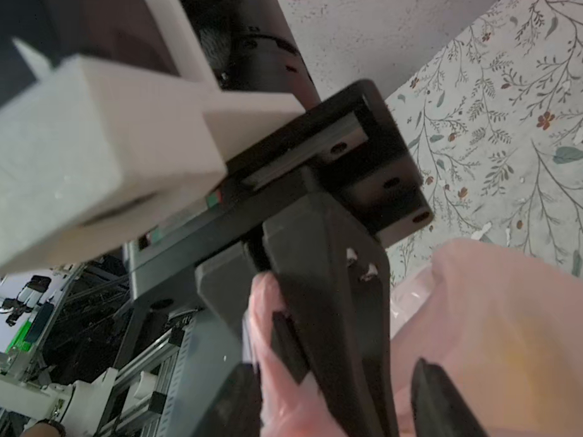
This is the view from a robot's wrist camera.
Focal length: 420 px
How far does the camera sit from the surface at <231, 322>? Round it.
Roughly 5 inches from the viewpoint.

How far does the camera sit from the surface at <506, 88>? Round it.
Roughly 17 inches from the viewpoint.

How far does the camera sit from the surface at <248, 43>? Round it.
Roughly 7 inches from the viewpoint.

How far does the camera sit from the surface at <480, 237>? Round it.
Roughly 16 inches from the viewpoint.

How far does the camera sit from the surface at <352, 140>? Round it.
Roughly 5 inches from the viewpoint.

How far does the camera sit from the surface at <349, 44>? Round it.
Roughly 26 inches from the viewpoint.

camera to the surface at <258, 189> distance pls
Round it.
It's roughly 5 inches from the lens.

